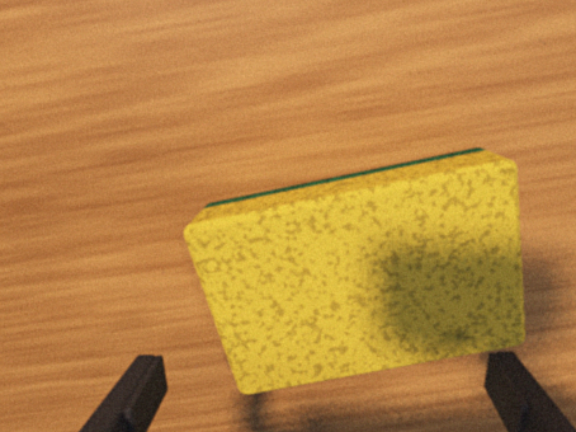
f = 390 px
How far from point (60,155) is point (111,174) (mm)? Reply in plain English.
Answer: I'd say 17 millimetres.
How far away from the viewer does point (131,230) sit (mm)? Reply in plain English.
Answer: 151 millimetres from the camera.
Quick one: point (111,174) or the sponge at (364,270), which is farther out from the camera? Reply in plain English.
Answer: Point (111,174) is further away.
